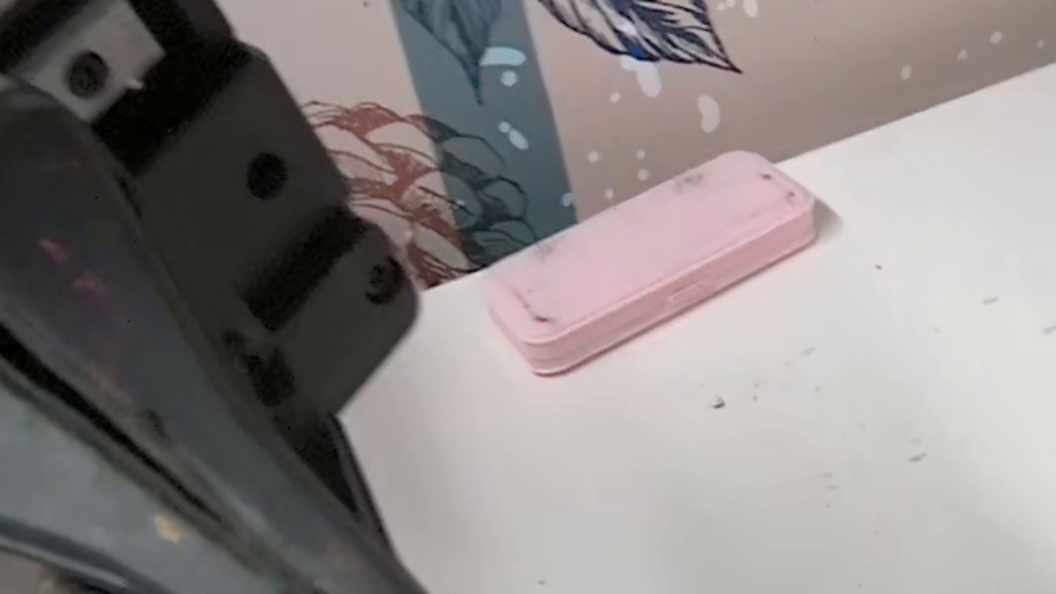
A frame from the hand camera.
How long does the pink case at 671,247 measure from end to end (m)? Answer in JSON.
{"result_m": 0.202}
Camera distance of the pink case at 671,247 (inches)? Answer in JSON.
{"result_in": 26.0}
